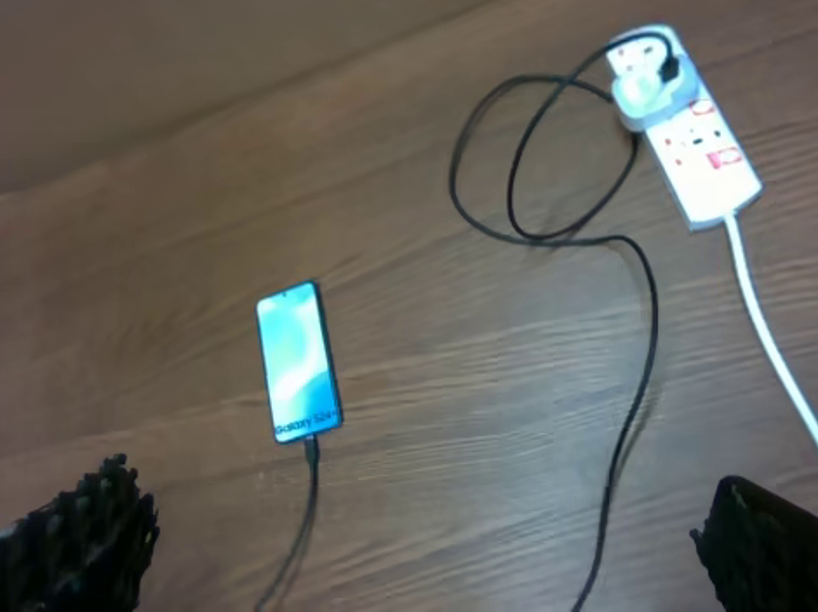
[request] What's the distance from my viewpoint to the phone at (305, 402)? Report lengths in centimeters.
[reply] 56.9 cm
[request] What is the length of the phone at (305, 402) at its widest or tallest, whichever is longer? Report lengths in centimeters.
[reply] 15.7 cm
